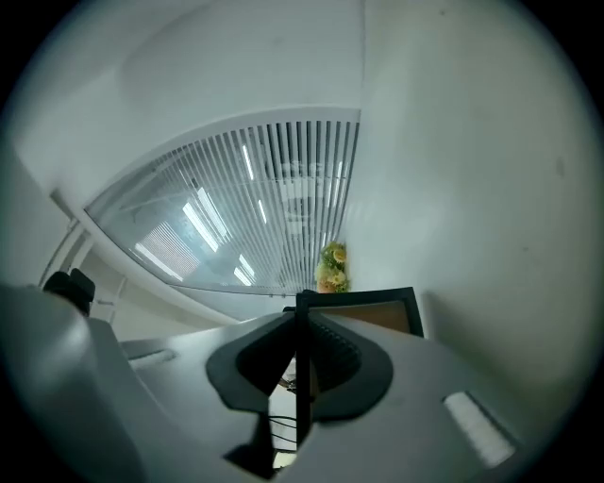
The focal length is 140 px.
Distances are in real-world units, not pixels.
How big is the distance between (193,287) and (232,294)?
16.58 inches

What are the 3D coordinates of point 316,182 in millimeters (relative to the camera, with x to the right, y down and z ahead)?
(45, -172, 409)

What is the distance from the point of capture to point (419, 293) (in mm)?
131

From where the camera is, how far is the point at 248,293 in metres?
1.16

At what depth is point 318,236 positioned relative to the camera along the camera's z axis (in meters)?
0.60

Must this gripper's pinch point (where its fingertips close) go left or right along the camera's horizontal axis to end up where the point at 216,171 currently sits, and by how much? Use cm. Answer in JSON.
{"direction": "left", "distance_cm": 25.4}

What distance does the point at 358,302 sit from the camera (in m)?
0.11

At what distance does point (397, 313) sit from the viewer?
0.10 m

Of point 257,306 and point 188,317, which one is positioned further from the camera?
point 188,317

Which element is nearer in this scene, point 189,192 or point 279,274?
point 189,192

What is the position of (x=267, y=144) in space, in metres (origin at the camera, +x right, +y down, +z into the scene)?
(-0.088, -0.247, 0.324)

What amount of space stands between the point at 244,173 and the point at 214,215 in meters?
0.24

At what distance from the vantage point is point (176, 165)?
0.34 meters

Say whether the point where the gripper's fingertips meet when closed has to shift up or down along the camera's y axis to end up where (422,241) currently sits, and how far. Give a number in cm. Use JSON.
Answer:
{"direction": "up", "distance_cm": 5.1}

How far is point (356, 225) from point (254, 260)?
0.59 metres

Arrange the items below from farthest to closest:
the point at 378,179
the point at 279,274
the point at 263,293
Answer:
1. the point at 263,293
2. the point at 279,274
3. the point at 378,179

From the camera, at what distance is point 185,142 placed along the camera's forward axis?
10.97 inches

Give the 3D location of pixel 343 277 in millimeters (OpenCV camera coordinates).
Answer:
(127, 117, 420)

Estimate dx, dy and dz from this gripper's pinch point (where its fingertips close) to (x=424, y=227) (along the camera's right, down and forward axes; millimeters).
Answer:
(142, -66, 22)

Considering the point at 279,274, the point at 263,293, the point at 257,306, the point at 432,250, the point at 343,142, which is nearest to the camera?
the point at 432,250

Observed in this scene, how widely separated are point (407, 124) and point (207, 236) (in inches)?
30.11

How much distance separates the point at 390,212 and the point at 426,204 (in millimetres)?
75

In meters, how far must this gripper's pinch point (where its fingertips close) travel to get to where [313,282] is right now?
0.89

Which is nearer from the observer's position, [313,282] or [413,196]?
[413,196]

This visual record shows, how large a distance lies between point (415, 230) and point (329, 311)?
138 mm

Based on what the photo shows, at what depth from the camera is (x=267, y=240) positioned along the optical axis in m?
0.62

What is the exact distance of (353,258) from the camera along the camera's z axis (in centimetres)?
38.3
